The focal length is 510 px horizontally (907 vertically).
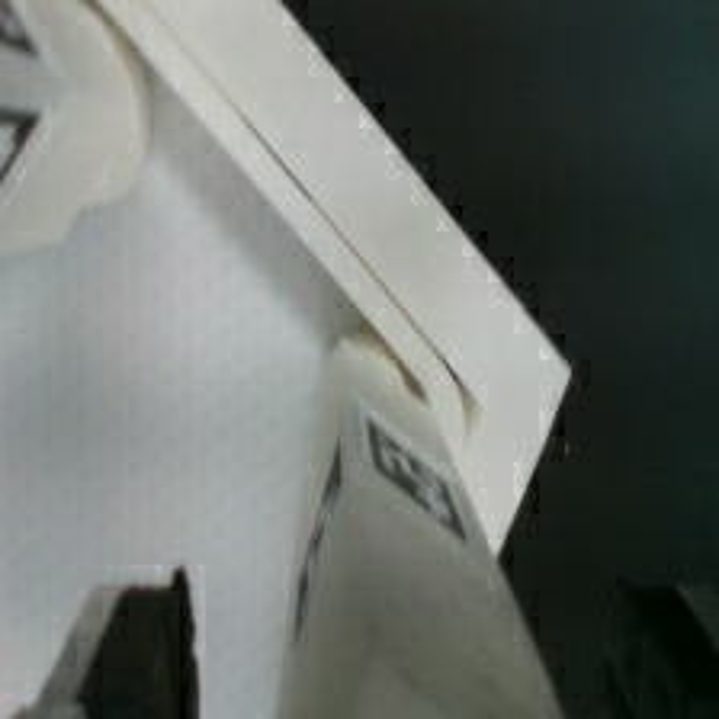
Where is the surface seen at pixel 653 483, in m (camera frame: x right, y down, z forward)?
(0.109, 0.027, 0.192)

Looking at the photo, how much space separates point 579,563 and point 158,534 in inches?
6.09

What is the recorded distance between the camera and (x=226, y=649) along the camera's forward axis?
18.4 centimetres

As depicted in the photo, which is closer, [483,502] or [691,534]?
[483,502]

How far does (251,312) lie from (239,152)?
0.039 meters

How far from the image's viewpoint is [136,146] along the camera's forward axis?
154 mm

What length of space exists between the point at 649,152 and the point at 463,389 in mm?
87

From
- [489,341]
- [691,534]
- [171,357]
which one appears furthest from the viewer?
[691,534]

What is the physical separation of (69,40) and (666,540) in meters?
0.216

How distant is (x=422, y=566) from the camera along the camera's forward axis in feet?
0.240

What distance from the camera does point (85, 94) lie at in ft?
0.370

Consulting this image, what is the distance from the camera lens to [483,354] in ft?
0.503

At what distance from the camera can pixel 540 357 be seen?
6.09 inches

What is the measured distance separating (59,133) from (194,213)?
0.060 meters

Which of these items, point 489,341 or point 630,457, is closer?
point 489,341

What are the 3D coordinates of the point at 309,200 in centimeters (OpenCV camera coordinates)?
(-1.6, -2.5, 14.5)

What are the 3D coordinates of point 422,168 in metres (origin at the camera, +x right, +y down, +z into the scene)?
(0.020, -0.036, 0.174)

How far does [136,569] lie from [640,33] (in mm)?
204

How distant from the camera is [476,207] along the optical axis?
17.7cm

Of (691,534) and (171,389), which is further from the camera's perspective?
(691,534)

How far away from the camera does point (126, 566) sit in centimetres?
17.9

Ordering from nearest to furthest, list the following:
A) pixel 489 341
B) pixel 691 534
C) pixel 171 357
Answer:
pixel 489 341
pixel 171 357
pixel 691 534

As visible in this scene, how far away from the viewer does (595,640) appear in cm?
19.7
